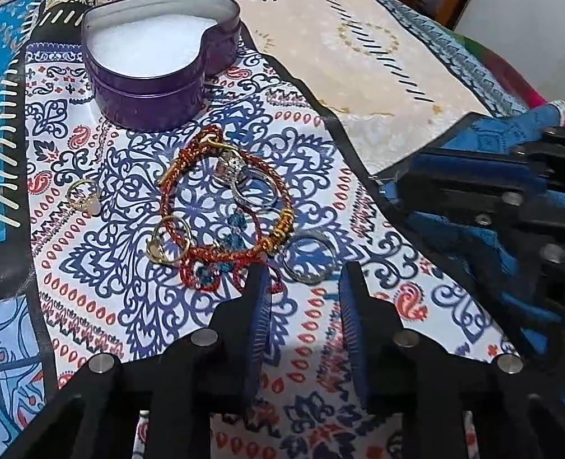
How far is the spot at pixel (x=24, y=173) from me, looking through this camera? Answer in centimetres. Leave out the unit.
14.6

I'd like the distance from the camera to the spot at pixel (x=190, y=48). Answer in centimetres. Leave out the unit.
16.2

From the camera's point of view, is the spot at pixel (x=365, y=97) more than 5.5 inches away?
yes

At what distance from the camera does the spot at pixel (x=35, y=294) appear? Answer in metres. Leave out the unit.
0.122

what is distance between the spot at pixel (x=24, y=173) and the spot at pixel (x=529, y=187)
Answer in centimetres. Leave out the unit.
23.0

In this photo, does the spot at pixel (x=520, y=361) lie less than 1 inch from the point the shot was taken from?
no

